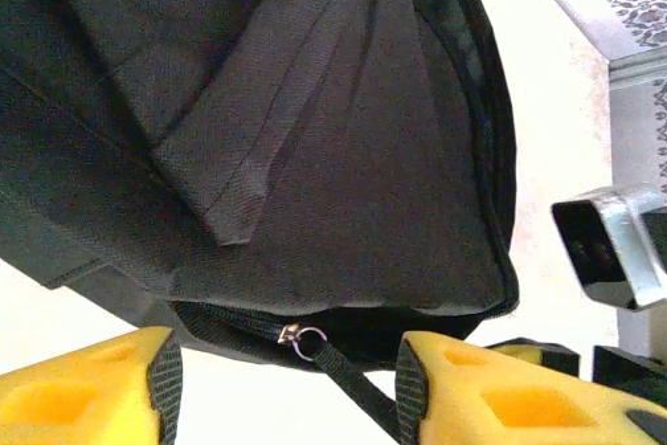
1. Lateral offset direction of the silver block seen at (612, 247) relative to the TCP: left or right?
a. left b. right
b.
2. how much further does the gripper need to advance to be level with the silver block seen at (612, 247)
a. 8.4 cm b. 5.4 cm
a.
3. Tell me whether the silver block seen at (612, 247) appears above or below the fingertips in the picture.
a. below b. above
b.
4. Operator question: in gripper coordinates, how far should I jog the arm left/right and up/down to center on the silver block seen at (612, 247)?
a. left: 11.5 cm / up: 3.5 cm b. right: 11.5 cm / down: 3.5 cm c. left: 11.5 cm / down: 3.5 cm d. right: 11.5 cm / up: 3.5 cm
b.
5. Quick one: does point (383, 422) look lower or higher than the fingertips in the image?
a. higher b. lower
b.
